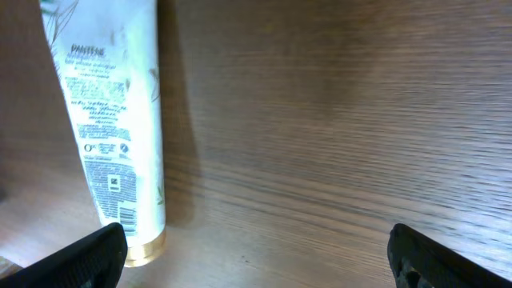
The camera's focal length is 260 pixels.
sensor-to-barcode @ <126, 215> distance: 19.7 cm
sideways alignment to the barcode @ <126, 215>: 9.7 cm left
